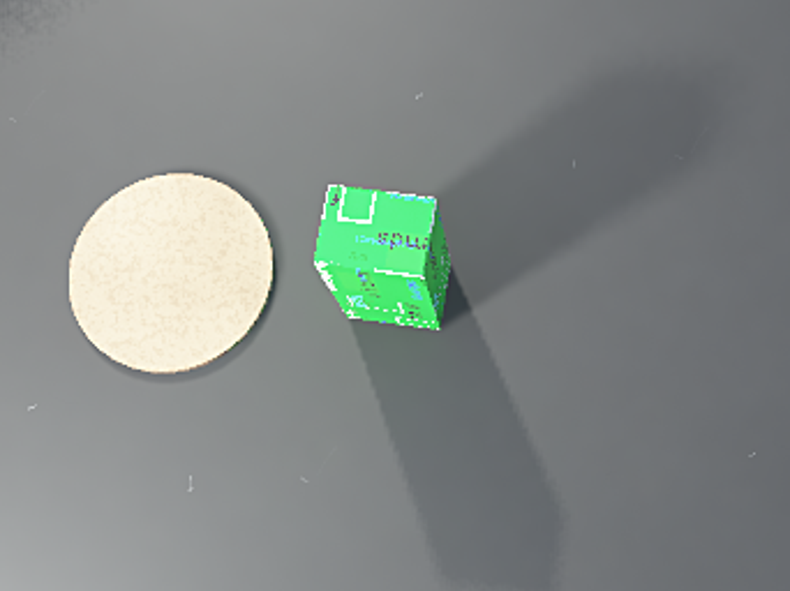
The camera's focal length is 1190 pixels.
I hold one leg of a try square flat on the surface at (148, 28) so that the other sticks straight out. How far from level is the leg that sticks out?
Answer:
90°
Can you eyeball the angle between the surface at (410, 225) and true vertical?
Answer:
90°
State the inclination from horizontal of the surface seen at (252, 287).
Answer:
1°
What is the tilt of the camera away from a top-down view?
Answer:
15°
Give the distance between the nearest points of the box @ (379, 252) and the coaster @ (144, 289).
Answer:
3.6 cm
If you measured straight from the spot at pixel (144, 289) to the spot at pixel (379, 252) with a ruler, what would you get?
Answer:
14.4 cm
